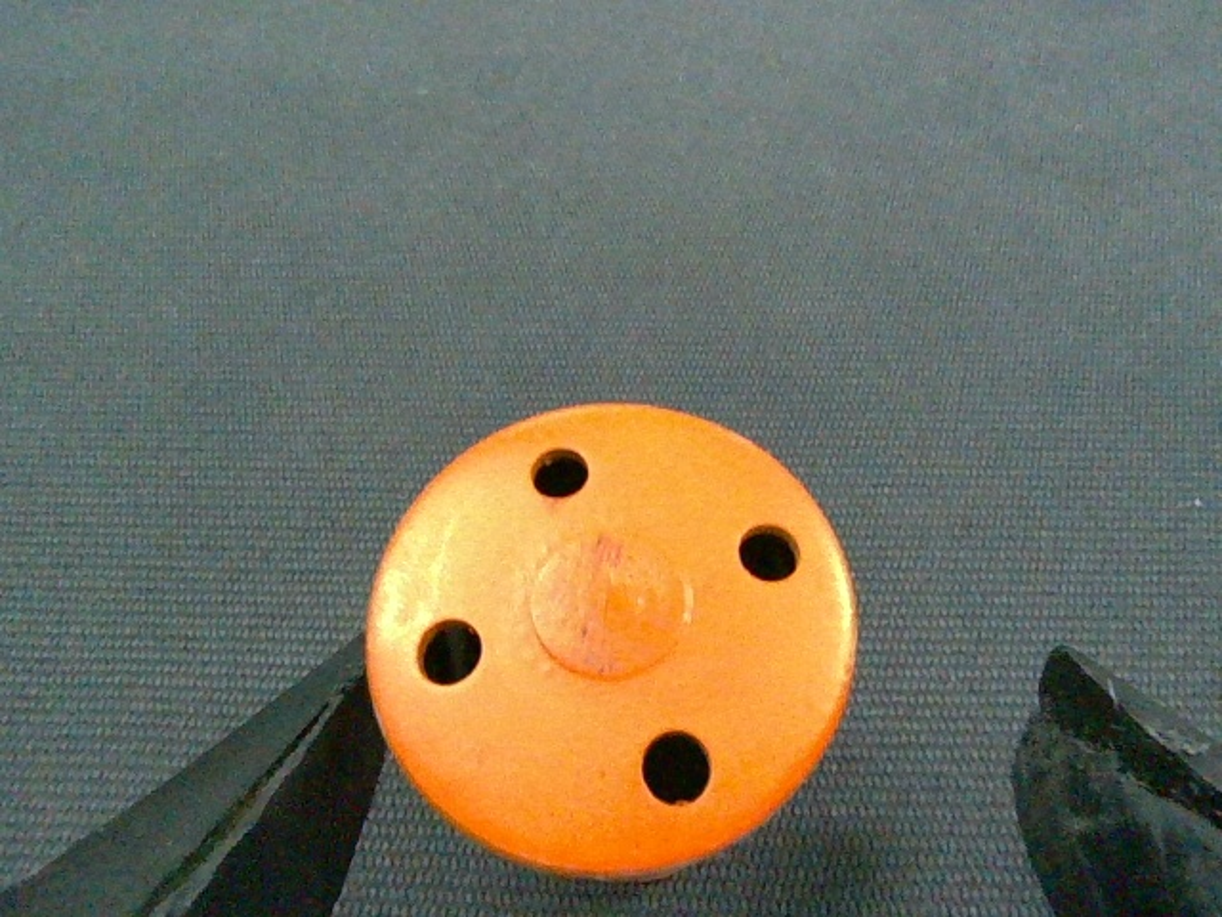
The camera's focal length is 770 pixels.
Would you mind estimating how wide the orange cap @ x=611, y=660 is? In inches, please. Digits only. 1.9
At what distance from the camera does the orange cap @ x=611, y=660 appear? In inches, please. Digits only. 2.8
